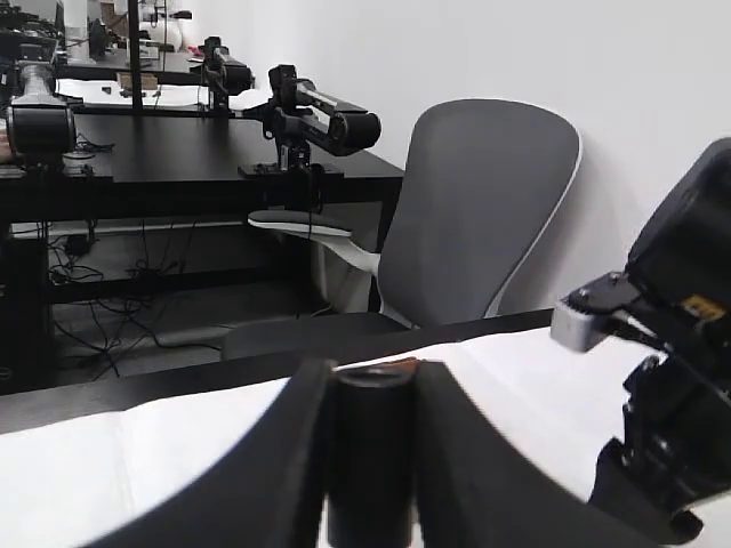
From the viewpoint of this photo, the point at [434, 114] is 1.27 m away.
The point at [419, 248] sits 1.23 m from the camera.
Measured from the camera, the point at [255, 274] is 2.30 m away.
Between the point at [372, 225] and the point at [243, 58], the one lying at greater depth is the point at [243, 58].
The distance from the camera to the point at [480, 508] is 0.07 m.
